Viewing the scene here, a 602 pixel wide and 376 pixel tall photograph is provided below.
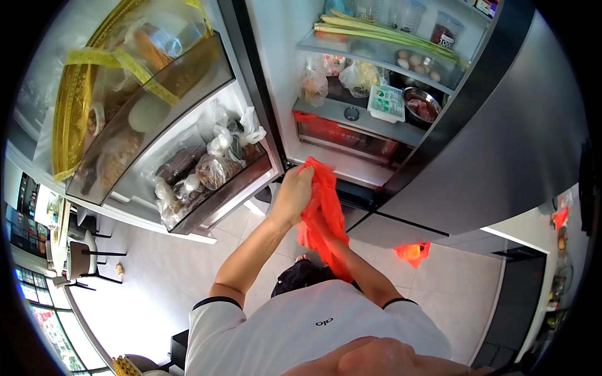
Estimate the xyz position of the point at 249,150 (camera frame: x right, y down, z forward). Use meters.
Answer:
(-0.110, -0.079, 0.395)

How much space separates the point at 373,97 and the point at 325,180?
1.133 feet

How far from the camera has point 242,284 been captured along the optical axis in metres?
0.331

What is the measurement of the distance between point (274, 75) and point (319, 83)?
0.534 feet

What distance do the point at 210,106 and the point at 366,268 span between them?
0.511 meters

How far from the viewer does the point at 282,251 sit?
132.2 cm

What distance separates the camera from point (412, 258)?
1168 millimetres

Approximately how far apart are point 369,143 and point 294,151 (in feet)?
0.911

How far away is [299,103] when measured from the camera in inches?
20.93

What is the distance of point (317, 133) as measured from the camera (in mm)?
622

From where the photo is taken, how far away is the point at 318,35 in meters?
0.449

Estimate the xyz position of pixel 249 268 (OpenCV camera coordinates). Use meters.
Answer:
(-0.095, 0.149, 0.321)

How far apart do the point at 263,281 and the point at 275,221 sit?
1274mm

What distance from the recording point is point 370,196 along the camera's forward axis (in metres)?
0.733

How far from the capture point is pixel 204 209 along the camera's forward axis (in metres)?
0.353

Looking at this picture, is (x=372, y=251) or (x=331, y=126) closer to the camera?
(x=331, y=126)

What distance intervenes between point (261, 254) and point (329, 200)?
0.160 m

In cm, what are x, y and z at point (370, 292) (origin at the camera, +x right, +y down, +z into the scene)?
(16.4, 25.3, 39.0)

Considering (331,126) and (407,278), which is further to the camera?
(407,278)

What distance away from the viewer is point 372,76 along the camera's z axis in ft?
1.617
